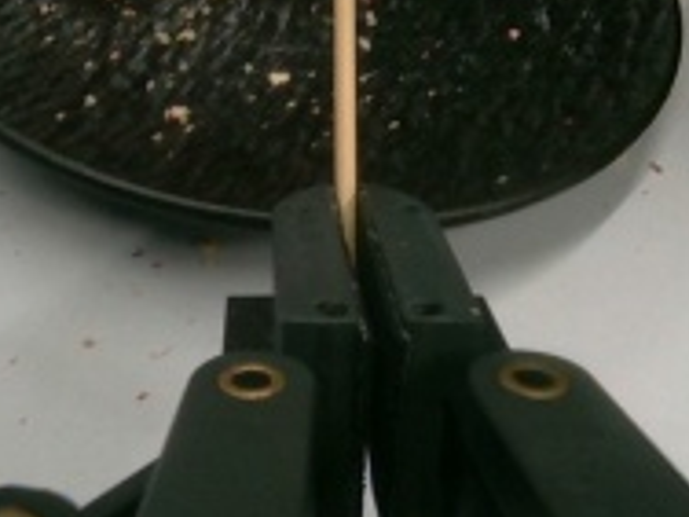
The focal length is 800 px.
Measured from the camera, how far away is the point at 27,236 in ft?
0.516

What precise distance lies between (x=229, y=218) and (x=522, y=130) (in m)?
0.074

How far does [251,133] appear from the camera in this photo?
16.8 cm

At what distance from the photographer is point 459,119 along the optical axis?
183 mm

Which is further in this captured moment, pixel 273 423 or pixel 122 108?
pixel 122 108

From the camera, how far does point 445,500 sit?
8.0 cm

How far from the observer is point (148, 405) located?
0.469 ft

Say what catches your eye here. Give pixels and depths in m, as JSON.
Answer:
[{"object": "plate", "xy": [511, 5], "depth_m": 0.216}]

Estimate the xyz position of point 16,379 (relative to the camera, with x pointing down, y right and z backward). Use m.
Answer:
(0.022, -0.060, -0.140)

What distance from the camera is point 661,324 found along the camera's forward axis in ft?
0.583

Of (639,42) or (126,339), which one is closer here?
(126,339)

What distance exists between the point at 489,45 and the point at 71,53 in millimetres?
103

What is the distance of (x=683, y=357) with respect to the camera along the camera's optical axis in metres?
0.174

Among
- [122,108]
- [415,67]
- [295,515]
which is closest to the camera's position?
[295,515]

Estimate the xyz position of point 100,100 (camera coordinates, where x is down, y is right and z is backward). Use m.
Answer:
(-0.033, -0.051, -0.161)

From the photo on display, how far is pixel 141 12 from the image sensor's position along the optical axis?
187 mm

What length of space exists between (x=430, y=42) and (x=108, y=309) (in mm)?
107
